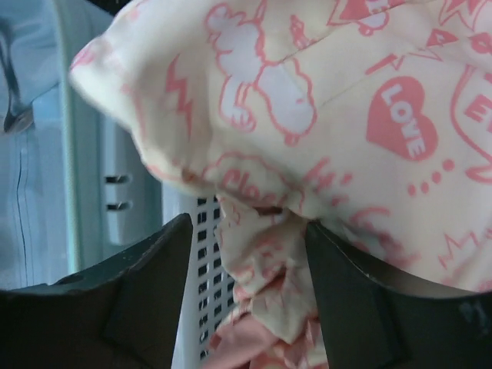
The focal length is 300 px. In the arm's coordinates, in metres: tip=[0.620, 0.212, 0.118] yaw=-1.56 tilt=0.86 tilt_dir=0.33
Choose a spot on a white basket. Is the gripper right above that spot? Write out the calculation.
White basket: pixel (207, 300)
Where the gripper would land: (245, 226)
Offset right in the picture ≈ -0.030 m
Offset up in the picture ≈ -0.047 m
Picture right, in the arm's axes = (cos(yaw), sin(yaw)) = (cos(-1.56), sin(-1.56)) = (0.011, -1.000)
Picture up, in the arm's axes = (-sin(yaw), cos(yaw)) = (1.000, 0.011)
Move = offset right × picture right + offset up × picture up = -0.030 × (0.011, -1.000) + (-0.047) × (1.000, 0.011) = (-0.047, 0.029) m
Goal = tip + move = (0.620, 0.212) + (-0.047, 0.029) = (0.573, 0.241) m
Length of the move = √((-0.047)² + 0.029²) = 0.055 m
Lined up (within 0.02 m)? 0.055 ≥ 0.02, so no
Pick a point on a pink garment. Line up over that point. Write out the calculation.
Pink garment: pixel (340, 113)
Where the gripper would land: (245, 226)
Offset right in the picture ≈ 0.047 m
Offset up in the picture ≈ 0.049 m
Picture right, in the arm's axes = (cos(yaw), sin(yaw)) = (cos(-1.56), sin(-1.56)) = (0.011, -1.000)
Picture up, in the arm's axes = (-sin(yaw), cos(yaw)) = (1.000, 0.011)
Move = offset right × picture right + offset up × picture up = 0.047 × (0.011, -1.000) + 0.049 × (1.000, 0.011) = (0.050, -0.046) m
Goal = tip + move = (0.620, 0.212) + (0.050, -0.046) = (0.670, 0.166) m
Length of the move = √(0.050² + (-0.046)²) = 0.068 m
Lined up already (within 0.02 m)? 0.068 ≥ 0.02, so no
